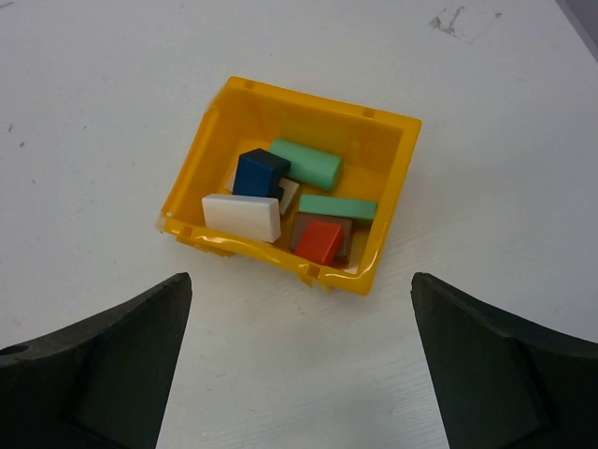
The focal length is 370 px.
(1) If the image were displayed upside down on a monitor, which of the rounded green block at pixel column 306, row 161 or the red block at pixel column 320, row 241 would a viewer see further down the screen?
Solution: The rounded green block
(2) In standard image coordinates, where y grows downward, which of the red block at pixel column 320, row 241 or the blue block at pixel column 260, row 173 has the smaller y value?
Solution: The blue block
